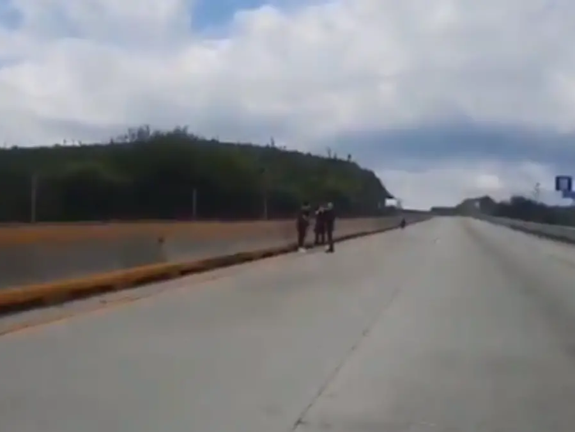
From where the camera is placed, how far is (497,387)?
1078cm

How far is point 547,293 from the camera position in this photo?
2366 cm

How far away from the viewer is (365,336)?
14.7m

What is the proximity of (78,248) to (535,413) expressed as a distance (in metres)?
11.5

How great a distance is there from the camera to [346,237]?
6137cm

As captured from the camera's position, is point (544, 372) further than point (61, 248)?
No

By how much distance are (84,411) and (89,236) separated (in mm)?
11362

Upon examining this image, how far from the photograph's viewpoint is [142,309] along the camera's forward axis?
17.6m

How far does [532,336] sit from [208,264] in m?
14.4

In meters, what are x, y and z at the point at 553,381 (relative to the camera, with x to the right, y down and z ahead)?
(2.49, 1.54, 11.32)

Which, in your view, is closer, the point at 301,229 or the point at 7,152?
the point at 7,152

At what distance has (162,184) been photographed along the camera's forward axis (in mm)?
43367

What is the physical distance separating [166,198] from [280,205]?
2213cm

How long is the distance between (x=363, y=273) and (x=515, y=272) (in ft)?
16.1

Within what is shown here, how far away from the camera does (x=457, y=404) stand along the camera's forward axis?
9810 mm

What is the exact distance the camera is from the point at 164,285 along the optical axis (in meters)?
22.8

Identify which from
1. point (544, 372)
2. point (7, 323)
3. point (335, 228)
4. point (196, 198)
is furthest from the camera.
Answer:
point (335, 228)

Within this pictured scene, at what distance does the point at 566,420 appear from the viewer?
30.3 feet

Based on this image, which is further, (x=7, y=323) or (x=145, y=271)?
(x=145, y=271)

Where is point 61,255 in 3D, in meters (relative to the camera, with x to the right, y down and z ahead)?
(-3.52, 0.62, 18.75)

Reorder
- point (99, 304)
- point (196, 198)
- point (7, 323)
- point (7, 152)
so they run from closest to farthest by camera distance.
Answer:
point (7, 323), point (99, 304), point (7, 152), point (196, 198)

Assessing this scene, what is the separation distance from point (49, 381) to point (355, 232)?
57070 mm

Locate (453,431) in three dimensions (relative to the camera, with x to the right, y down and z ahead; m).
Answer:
(1.19, 1.54, 8.64)
